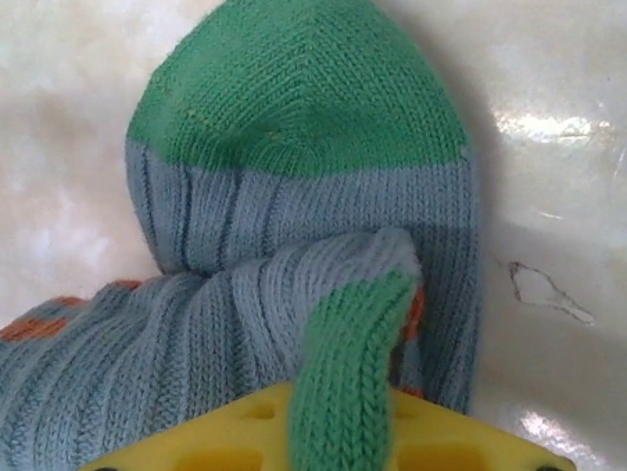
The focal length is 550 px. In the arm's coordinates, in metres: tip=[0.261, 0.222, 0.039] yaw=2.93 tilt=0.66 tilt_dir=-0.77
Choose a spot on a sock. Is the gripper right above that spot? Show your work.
Sock: at (82, 378)
Going straight down, the gripper lands at: (400, 354)
Error right in the image: about -0.040 m
Error up in the image: about 0.003 m
Image right, in the arm's axes = (cos(yaw), sin(yaw)) = (cos(2.93), sin(2.93)) = (-0.978, 0.210)
Image up, in the arm's axes = (-sin(yaw), cos(yaw)) = (-0.210, -0.978)
Move = error right * image right + error up * image up = -0.040 * (-0.978, 0.210) + 0.003 * (-0.210, -0.978) = (0.038, -0.011) m
Goal = tip + move = (0.261, 0.222) + (0.038, -0.011) = (0.299, 0.211) m
Distance to move = sqrt(0.038^2 + (-0.011)^2) = 0.040 m
Lined up (within 0.02 m)? 0.040 >= 0.02, so no
